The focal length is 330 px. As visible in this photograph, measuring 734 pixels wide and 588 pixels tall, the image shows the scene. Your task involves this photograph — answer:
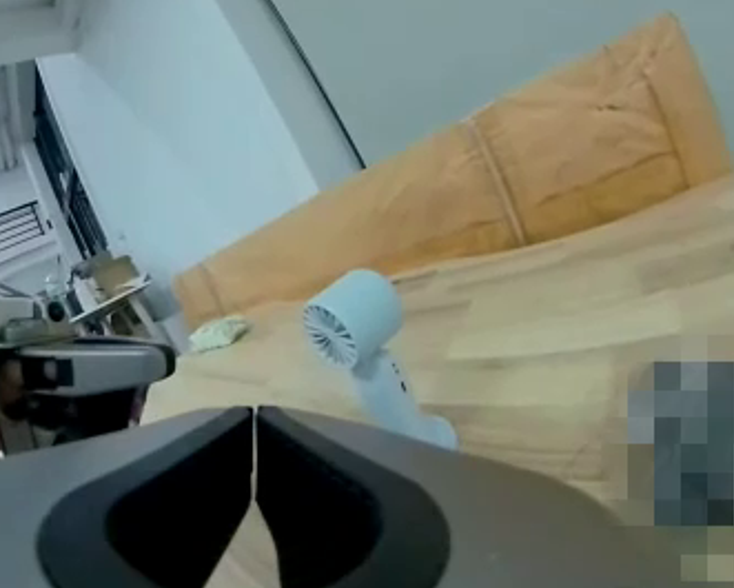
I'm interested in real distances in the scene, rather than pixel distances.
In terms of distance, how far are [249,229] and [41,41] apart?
1.85m

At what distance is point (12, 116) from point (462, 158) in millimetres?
6213

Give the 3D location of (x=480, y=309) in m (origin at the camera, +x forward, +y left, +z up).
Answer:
(0.515, -0.167, -0.024)

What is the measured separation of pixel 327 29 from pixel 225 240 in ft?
2.89

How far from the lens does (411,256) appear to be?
821 mm

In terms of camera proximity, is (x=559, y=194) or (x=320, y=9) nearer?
(x=559, y=194)

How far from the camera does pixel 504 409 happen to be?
0.32m

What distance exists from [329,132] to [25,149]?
5811 millimetres

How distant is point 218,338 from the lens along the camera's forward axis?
0.88 metres

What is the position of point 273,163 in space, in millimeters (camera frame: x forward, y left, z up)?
(947, 271, 401)

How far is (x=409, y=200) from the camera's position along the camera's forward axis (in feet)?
2.49

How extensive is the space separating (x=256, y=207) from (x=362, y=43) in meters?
0.63

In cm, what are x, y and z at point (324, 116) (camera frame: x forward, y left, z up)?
(98.3, 11.1, 56.4)

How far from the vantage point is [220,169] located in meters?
1.09

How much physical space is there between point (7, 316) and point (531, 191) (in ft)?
2.53

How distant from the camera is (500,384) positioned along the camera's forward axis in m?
0.35

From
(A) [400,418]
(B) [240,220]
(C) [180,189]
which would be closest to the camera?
(A) [400,418]

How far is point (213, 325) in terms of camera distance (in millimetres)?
889

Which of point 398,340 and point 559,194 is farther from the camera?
point 559,194

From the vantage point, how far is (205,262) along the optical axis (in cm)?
133.9

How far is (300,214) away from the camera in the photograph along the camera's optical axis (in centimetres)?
93.4

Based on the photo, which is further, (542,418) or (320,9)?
(320,9)

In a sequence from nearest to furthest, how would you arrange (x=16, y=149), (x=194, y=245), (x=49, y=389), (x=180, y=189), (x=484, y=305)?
(x=49, y=389), (x=484, y=305), (x=180, y=189), (x=194, y=245), (x=16, y=149)
